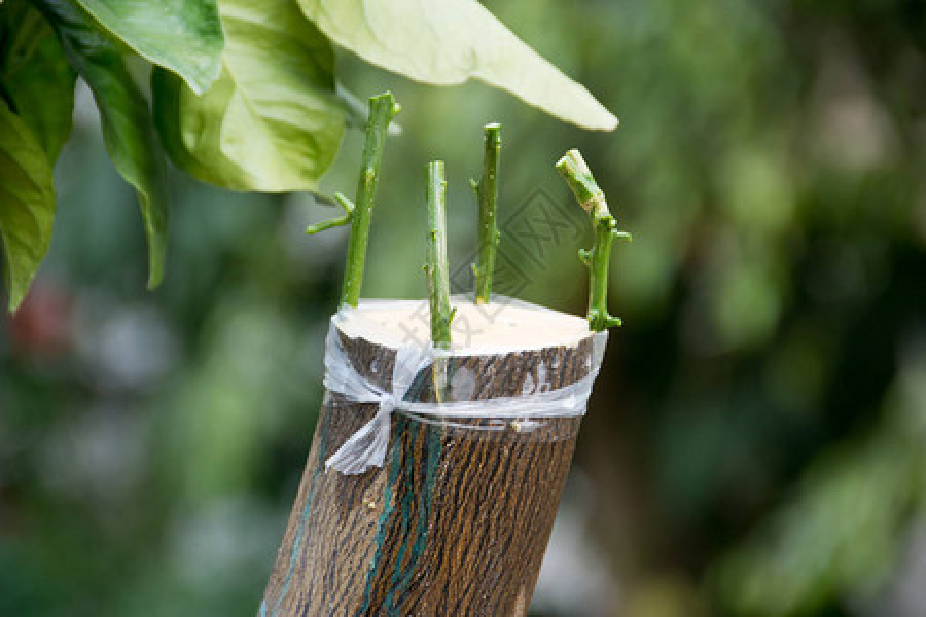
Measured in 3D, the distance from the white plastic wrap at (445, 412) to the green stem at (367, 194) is 88 mm.
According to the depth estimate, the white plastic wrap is 595 mm from the camera.
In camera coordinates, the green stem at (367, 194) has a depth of 609 mm.
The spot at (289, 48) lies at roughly 655 mm from the camera.
